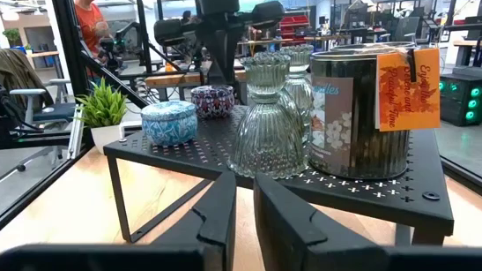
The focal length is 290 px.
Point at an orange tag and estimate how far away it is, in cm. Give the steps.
Pixel: (408, 100)
Edges: (378, 90), (437, 89)
Span in pixels = sqrt((437 - 378)^2 + (90 - 89)^2) = 59 px
True span ≈ 3.6 cm
Distance = focal length * true span / span in pixels = 290 * 3.6 / 59 = 17.7 cm
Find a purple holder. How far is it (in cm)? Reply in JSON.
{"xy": [212, 97], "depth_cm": 38.6}
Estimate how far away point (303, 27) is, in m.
3.497
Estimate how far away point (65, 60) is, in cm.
68.8
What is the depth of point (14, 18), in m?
3.503
